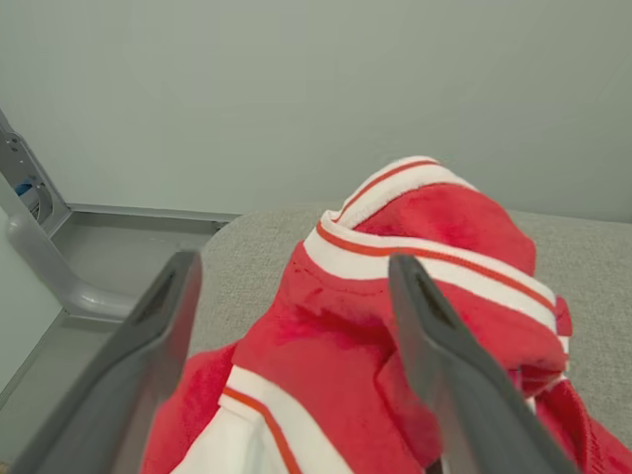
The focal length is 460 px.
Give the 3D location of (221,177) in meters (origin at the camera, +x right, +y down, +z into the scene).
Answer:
(-0.153, -0.098, 0.727)

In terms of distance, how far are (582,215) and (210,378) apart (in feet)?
2.02

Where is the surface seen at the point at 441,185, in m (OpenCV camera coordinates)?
(0.045, -0.019, 0.168)

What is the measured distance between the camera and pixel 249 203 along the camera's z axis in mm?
750

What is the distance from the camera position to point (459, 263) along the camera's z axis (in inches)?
5.48

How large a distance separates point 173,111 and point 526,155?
48.5 cm

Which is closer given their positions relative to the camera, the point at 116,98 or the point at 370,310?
the point at 370,310

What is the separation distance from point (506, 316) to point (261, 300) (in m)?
0.19

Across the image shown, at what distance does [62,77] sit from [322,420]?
0.71 meters

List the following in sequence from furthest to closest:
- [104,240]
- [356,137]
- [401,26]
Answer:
[104,240] → [356,137] → [401,26]

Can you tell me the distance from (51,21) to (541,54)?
2.011 feet

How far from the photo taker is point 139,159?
2.418ft

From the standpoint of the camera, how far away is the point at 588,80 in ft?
1.69

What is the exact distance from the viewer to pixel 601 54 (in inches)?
19.37

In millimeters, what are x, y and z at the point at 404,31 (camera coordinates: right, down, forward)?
(98, -229, 514)

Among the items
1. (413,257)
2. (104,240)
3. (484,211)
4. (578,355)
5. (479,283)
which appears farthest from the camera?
(104,240)

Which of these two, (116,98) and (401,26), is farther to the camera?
(116,98)

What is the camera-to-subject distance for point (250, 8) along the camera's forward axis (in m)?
0.53

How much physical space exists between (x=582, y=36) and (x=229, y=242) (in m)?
0.42

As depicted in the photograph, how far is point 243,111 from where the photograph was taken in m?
0.63

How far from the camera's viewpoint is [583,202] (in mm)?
627

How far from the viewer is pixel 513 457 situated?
6.5cm

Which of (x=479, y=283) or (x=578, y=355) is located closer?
(x=479, y=283)
